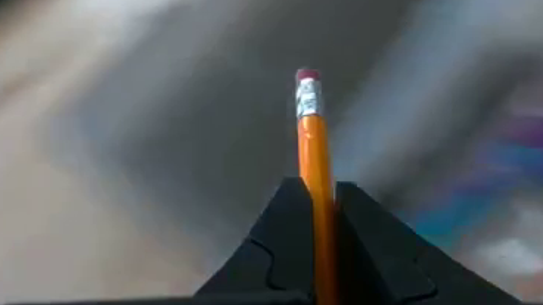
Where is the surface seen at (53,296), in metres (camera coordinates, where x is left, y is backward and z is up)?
(0.107, -0.242, -0.071)

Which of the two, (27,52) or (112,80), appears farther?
(27,52)

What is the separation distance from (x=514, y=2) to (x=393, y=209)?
0.452ft

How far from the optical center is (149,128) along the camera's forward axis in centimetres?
26.9

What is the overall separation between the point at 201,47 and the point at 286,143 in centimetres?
8.8

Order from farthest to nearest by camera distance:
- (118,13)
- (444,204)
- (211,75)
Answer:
(118,13) > (211,75) > (444,204)

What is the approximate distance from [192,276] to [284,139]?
8.0cm

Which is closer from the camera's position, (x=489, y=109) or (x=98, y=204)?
(x=489, y=109)

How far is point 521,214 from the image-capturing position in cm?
20.3

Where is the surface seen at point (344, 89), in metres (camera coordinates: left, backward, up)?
(-0.039, -0.252, 0.034)

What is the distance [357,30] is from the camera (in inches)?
10.54

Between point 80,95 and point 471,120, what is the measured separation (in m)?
0.23

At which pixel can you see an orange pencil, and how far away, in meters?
(316, 158), 0.105 meters

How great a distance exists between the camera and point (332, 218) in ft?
0.30

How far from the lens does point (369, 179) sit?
0.748 feet

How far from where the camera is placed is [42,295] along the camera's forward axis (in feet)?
0.80

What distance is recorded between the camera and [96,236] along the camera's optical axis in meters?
0.25

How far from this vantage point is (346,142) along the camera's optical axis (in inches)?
9.34
